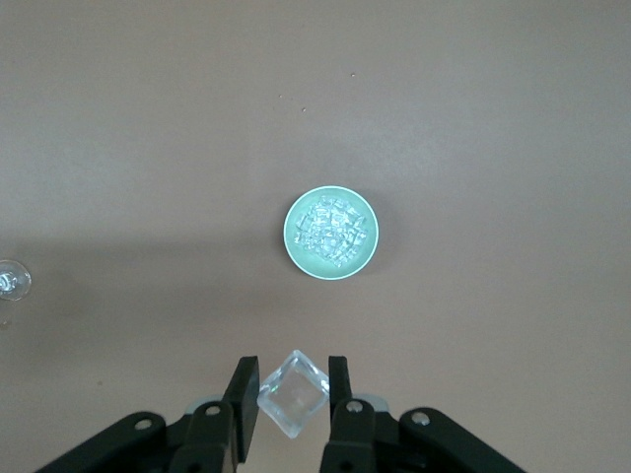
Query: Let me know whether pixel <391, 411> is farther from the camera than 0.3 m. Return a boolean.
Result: True
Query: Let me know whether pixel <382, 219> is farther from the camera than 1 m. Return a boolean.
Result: False
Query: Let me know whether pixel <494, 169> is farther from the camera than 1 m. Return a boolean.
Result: False
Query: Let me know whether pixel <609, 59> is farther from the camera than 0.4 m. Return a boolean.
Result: True
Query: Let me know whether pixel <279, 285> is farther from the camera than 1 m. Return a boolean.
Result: False
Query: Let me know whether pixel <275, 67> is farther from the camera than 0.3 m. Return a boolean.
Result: True
